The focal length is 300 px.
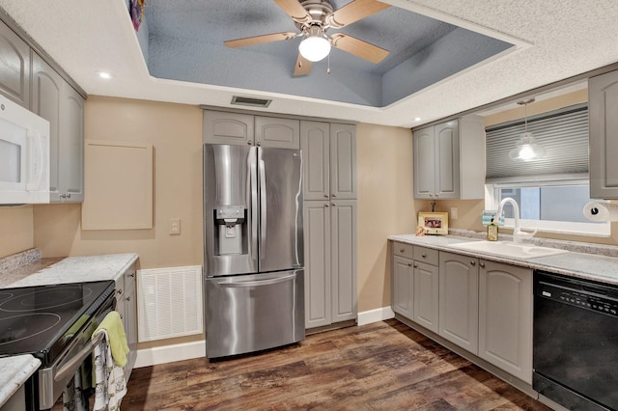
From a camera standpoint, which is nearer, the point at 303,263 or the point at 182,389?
the point at 182,389

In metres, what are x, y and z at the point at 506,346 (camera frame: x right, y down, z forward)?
(1.42, 1.01, 2.18)

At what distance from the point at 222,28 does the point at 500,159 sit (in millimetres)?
2767

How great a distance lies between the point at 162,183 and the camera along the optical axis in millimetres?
2590

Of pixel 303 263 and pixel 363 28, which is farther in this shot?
pixel 303 263

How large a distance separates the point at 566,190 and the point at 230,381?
10.4 ft

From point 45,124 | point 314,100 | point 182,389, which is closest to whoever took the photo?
point 45,124

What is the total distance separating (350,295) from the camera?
128 inches

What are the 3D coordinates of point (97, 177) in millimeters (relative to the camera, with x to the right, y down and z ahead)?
(-1649, -222, 2365)

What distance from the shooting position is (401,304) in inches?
130

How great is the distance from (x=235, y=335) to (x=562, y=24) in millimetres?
2949

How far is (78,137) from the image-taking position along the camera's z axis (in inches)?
87.8

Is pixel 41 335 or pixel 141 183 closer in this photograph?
pixel 41 335

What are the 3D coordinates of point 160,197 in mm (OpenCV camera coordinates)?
(-1261, -70, 2586)

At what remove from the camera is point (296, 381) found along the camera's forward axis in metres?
2.31

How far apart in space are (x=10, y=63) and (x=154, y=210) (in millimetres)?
1341

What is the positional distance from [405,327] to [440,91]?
238cm

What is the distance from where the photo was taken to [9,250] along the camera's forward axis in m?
1.94

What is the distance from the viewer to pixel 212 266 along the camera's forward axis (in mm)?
2533

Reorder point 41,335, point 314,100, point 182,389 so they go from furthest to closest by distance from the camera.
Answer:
point 314,100, point 182,389, point 41,335

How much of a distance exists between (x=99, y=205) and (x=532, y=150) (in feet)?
11.9

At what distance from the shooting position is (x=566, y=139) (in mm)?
2488

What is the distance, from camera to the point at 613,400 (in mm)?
1646
